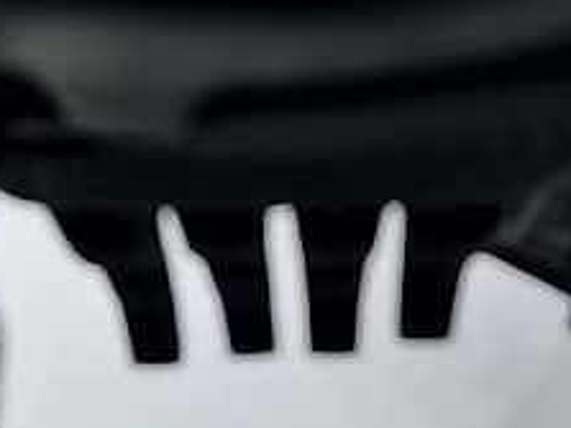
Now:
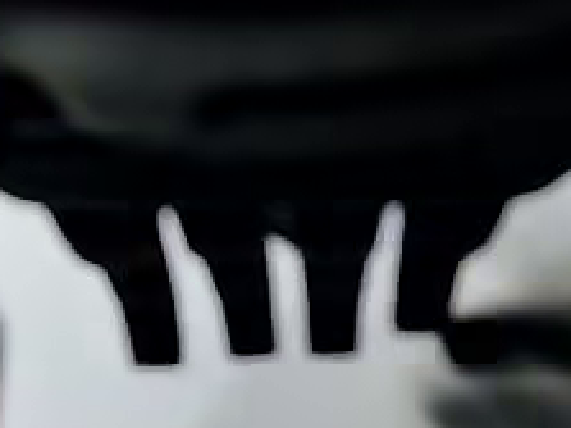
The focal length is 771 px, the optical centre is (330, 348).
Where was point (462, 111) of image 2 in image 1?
on the gripper
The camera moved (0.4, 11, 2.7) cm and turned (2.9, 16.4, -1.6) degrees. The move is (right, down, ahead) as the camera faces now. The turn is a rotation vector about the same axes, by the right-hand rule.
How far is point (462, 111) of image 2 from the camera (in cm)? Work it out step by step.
Same point in image 1: it moves with the camera, so can't triangulate
Depth by eye ≈ 6.3 cm
